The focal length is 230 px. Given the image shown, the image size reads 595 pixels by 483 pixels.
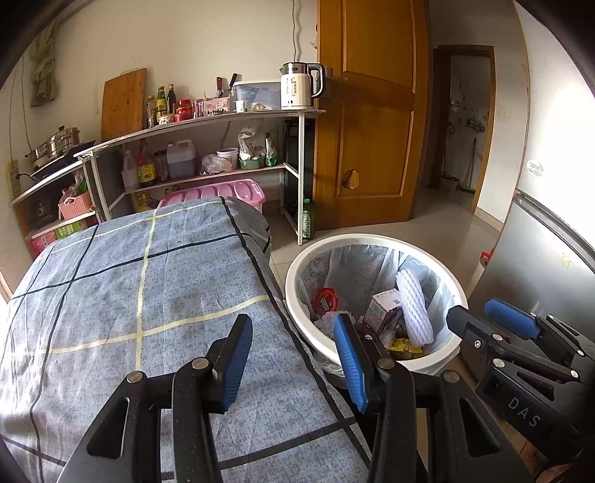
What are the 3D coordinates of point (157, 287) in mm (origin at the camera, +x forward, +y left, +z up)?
(257, 179, -36)

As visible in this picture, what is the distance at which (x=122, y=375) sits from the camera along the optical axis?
0.155 m

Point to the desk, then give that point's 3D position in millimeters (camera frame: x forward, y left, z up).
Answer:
(149, 297), at (243, 183, -47)

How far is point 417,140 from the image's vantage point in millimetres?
1200

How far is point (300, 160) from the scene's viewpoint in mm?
1007

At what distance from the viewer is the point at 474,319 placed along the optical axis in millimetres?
106

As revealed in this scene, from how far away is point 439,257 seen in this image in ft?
4.032

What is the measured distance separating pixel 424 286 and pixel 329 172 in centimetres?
104.7

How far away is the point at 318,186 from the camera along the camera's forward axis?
1.259 m

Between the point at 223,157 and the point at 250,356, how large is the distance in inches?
47.34

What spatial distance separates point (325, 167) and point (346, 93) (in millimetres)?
448

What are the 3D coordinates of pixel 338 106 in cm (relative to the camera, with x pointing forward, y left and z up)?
(99.6, -22.8, 81.0)

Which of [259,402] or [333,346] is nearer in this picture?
[259,402]

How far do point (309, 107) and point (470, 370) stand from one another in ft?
4.140

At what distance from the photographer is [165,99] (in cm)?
91.0

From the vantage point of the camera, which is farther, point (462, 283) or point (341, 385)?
point (462, 283)

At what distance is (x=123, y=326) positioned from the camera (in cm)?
20.3

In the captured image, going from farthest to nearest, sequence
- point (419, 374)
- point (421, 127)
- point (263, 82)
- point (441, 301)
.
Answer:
1. point (421, 127)
2. point (263, 82)
3. point (441, 301)
4. point (419, 374)
